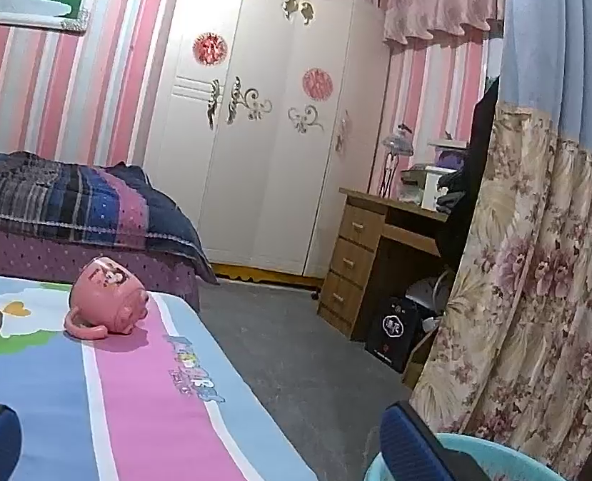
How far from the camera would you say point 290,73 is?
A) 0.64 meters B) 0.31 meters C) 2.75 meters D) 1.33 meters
C
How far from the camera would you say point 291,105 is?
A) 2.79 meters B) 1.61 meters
A
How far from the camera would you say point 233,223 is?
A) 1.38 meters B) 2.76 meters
B
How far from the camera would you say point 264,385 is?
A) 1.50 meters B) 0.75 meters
A
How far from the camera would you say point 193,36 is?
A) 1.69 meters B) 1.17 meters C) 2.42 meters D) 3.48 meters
C
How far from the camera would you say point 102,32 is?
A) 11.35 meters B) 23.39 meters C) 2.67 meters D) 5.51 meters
C
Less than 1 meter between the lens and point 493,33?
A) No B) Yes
A
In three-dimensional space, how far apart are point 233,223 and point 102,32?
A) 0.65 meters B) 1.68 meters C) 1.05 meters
B
